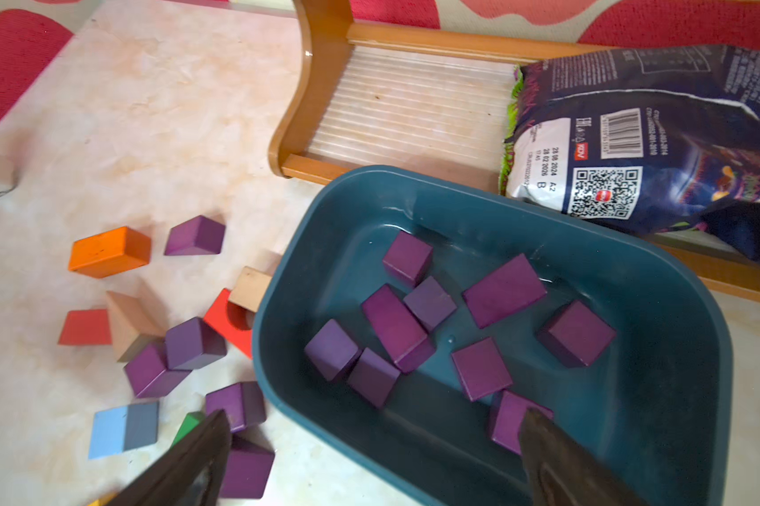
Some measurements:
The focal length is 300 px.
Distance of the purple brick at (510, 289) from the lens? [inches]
I'd estimate 8.1 in.

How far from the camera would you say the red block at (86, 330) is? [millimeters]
About 273 mm.

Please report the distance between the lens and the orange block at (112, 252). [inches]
I'd estimate 11.0 in.

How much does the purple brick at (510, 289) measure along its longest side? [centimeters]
Looks like 5.1 cm.

